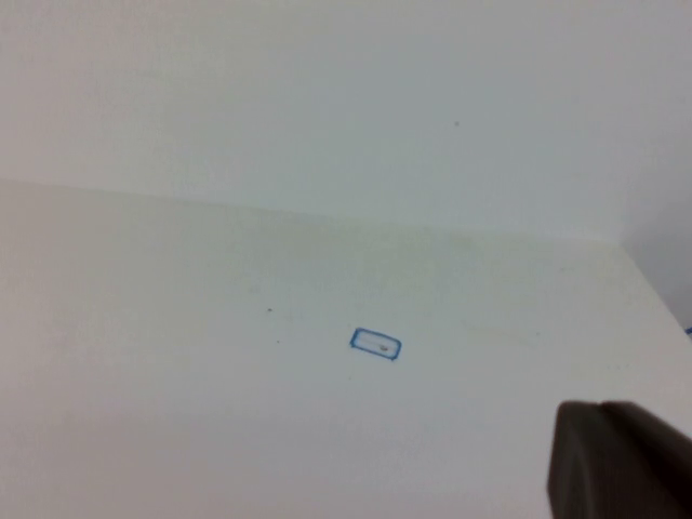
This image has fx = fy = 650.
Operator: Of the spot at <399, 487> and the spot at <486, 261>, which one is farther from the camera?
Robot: the spot at <486, 261>
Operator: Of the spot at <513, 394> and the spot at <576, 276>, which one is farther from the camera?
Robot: the spot at <576, 276>
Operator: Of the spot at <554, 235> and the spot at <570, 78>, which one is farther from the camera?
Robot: the spot at <554, 235>
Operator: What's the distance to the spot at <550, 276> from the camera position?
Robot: about 62.5 cm
